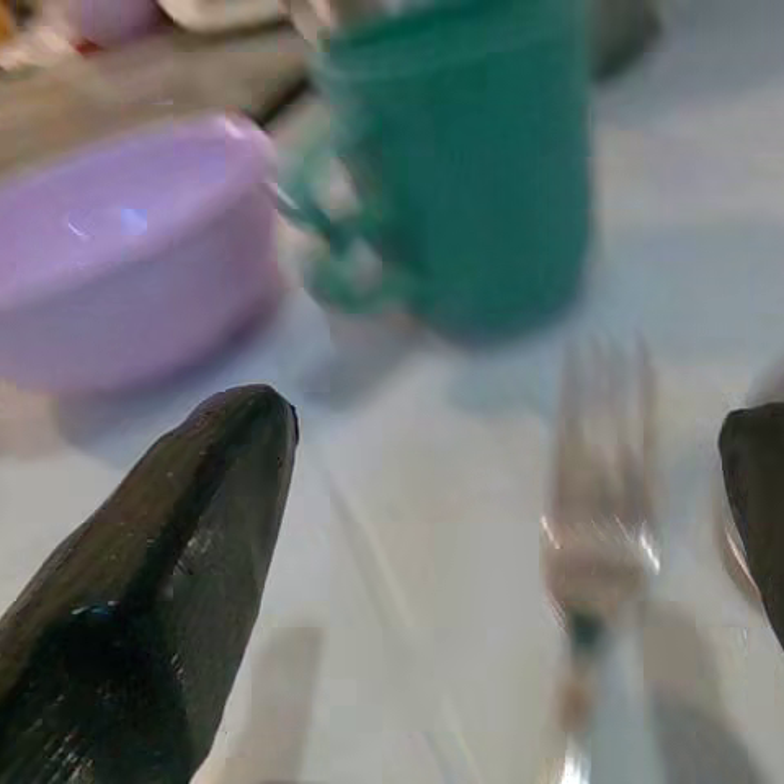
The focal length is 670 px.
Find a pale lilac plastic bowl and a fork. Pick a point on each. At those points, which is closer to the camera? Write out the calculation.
Pale lilac plastic bowl: at (110, 265), depth ≈ 19.1 cm
Fork: at (600, 547), depth ≈ 15.8 cm
Comparison: 15.8 < 19.1
Closer to the camera: fork
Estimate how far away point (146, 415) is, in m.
0.24
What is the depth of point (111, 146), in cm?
29.6
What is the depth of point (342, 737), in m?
0.14
